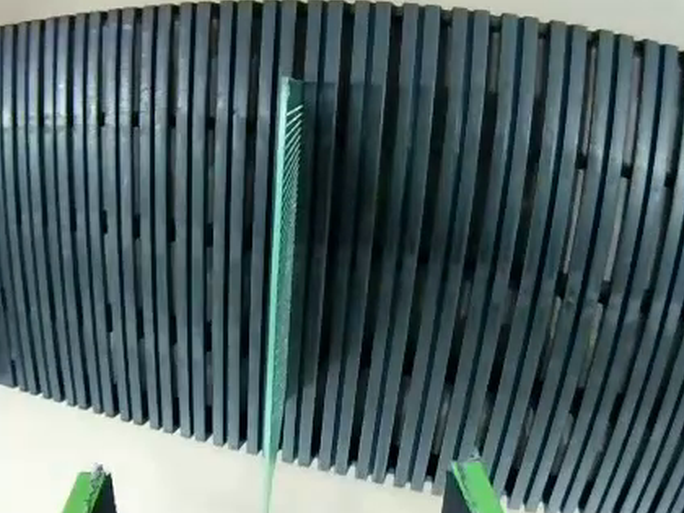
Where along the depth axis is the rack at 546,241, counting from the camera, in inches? 7.6 in.
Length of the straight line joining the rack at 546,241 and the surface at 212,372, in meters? 0.140 m.
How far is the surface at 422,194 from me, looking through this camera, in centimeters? 19.9 cm.
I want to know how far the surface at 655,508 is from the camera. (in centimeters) 20.7 cm.
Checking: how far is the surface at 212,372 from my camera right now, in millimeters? 235 mm.
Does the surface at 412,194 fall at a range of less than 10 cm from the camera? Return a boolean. False
